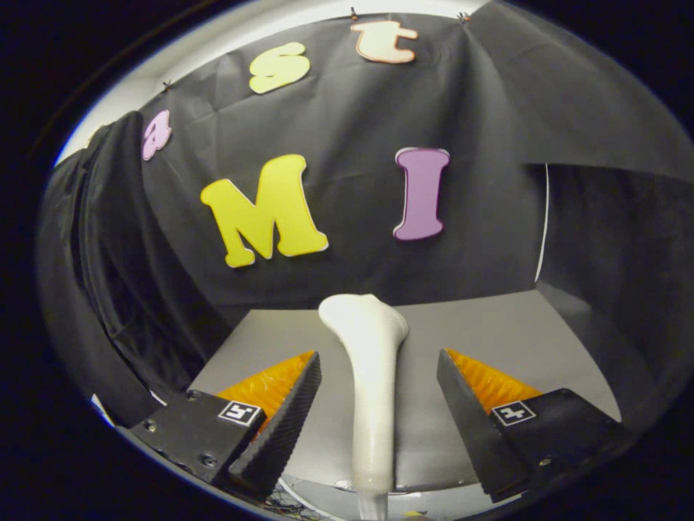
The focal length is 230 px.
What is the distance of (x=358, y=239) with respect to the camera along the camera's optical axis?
680 mm

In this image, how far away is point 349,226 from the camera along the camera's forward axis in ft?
2.181

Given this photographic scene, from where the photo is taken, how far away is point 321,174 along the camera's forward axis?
23.65 inches

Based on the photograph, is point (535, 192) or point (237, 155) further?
point (237, 155)

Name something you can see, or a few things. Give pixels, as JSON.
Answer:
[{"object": "white garment steamer", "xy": [371, 362]}]

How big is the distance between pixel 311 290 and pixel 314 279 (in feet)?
0.164

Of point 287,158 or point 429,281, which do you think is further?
point 429,281

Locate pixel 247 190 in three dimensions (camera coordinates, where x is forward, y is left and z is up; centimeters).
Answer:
(63.5, 31.1, 24.0)

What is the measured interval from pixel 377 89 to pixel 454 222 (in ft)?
1.667

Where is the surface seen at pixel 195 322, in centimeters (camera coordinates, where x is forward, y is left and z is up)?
(30.4, 25.1, -11.0)

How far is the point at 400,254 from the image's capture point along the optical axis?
0.689 metres

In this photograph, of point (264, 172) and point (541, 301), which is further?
point (264, 172)

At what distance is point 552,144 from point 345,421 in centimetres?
63.9

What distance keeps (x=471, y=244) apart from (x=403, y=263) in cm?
22.2

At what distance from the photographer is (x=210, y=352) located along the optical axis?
1.023ft

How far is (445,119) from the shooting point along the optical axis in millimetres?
484

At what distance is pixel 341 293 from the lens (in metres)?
0.767

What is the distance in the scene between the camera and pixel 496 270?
0.627 metres
